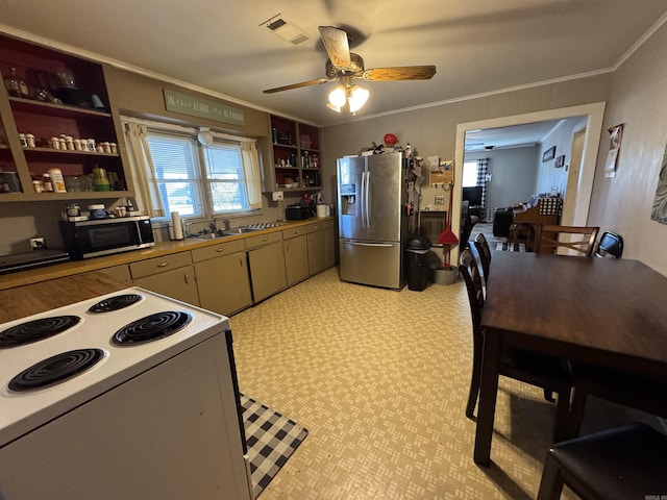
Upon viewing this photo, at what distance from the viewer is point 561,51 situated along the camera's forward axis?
88.1 inches

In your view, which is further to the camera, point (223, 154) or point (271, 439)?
point (223, 154)

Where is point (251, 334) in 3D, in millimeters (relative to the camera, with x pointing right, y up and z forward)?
(-771, -801, 2512)

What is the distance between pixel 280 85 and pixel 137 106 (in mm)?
1321

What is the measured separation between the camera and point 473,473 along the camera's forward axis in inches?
49.2

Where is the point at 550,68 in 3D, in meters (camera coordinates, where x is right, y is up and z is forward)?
(2.08, 1.74, 2.55)

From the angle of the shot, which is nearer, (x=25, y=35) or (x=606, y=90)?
(x=25, y=35)

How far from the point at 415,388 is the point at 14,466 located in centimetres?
180

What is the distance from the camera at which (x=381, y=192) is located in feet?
10.6

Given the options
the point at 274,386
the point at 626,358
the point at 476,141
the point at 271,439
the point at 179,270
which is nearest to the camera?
the point at 626,358

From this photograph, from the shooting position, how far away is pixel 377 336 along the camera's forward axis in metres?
2.40

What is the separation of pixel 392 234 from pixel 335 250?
142 centimetres

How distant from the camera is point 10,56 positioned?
179 centimetres

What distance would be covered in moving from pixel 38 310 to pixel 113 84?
1.88 m

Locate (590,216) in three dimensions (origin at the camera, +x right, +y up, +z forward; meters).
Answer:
(2.77, 0.37, 2.88)

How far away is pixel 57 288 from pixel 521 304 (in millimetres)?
2440

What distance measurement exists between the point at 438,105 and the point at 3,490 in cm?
427

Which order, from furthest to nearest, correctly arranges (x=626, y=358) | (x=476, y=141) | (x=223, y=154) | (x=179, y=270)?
(x=476, y=141) > (x=223, y=154) > (x=179, y=270) > (x=626, y=358)

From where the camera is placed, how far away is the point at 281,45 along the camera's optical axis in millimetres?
1981

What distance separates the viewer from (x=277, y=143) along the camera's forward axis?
12.2 ft

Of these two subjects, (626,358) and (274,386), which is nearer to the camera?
(626,358)

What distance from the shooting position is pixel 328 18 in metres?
1.69

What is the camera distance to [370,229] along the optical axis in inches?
134
